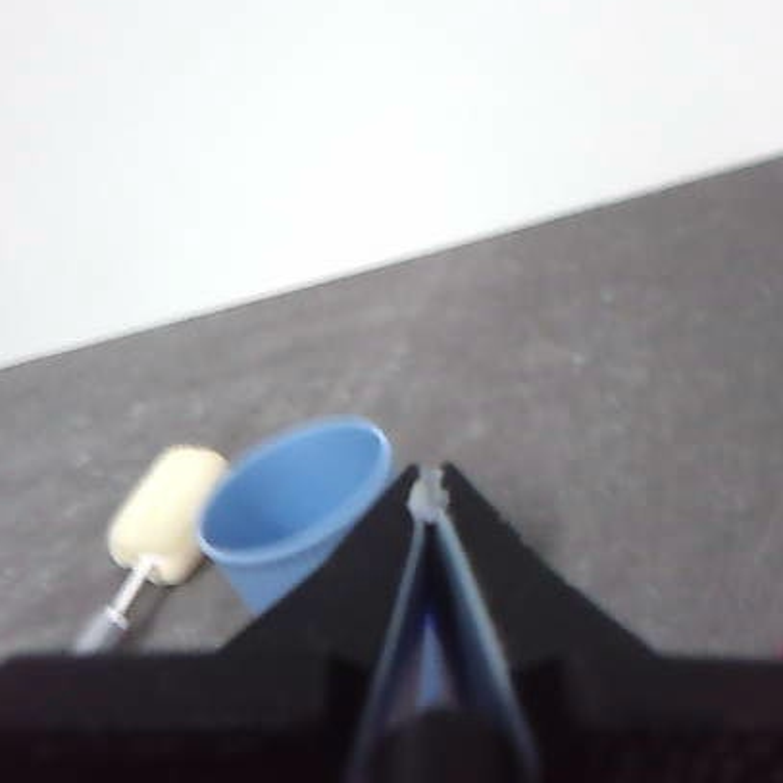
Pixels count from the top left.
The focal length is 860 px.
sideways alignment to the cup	6.0 centimetres left
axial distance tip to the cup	20.9 centimetres
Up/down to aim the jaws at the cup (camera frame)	down
